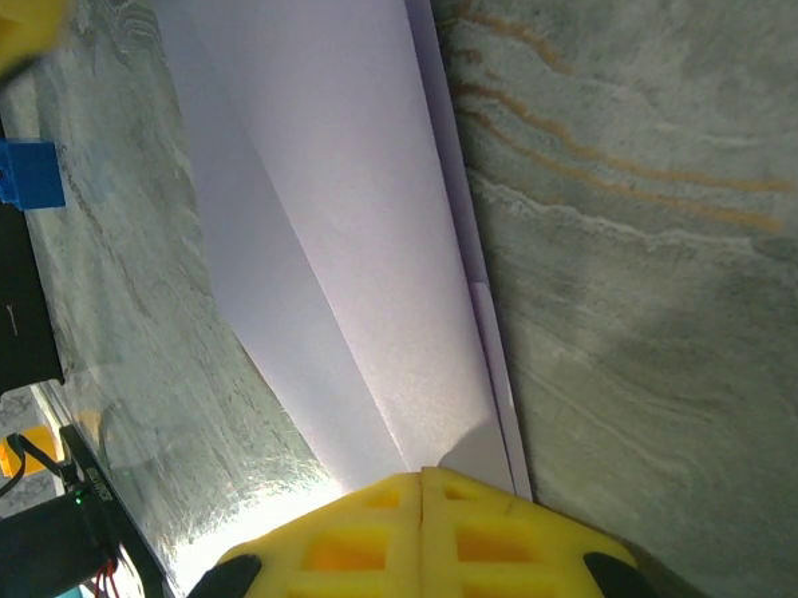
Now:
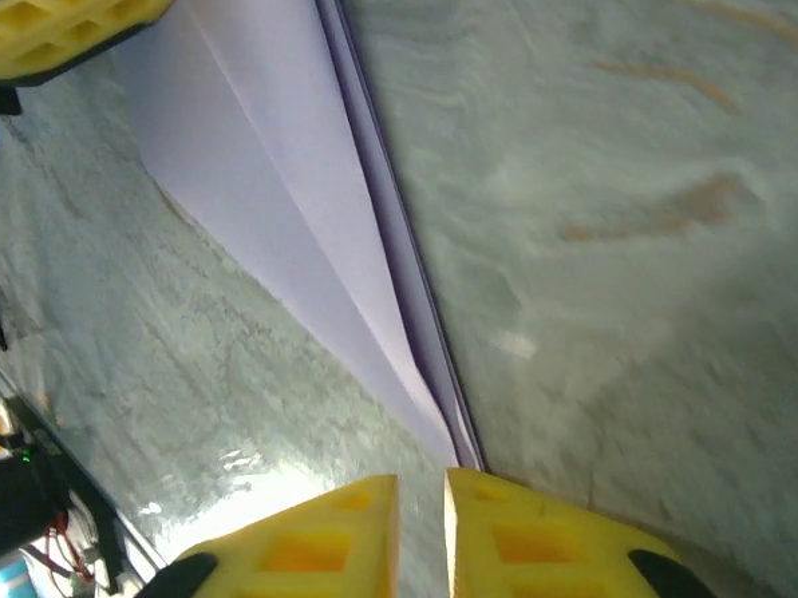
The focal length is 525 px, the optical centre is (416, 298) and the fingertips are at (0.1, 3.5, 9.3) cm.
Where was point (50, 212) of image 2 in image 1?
[115, 293]
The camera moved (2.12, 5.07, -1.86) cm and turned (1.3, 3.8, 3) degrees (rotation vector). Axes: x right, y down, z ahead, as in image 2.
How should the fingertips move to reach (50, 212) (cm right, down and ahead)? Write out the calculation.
In image 1: (115, 293)
Lens distortion: small
Without the rotation = (115, 293) rotated by (-1.3, -3.8, -3) degrees = (67, 322)
Disparity in y = 322 - 212 = 110 px
Pixels from centre = 322 - 298 = 24 px
Depth = (focal length · move down - pixels from centre · move ahead) / disparity = (525 · 5.07 - 24 · (-1.86)) / 110 = (2661.75 - (-44.64)) / 110 = 2706.39 / 110 = 24.6 cm
Right of the camera ≈ -17.5 cm
Down from the camera ≈ -4.1 cm
From the fingertips = (right, down, depth) - fingertips = (-17.5, -4.1, 24.6) - (0.1, 3.5, 9.3) = (-17.6, -7.6, 15.3) cm
If I closed now, would that point be between the fingertips? no
